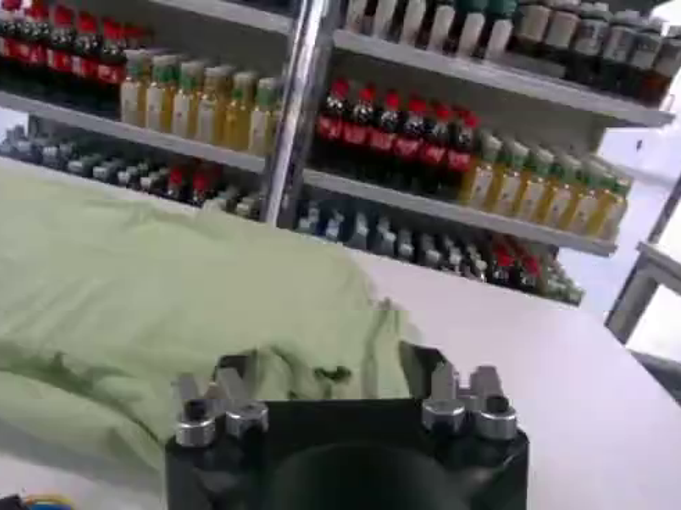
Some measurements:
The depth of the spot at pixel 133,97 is 1.23 m.
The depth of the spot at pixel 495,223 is 1.27 m.
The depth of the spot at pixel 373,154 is 1.27 m.
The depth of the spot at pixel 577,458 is 0.32 m.
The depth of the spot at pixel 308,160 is 1.26 m.
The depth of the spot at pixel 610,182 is 1.26 m.
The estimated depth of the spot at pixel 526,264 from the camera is 1.38 m.
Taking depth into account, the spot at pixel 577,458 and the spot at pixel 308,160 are 1.05 m apart.
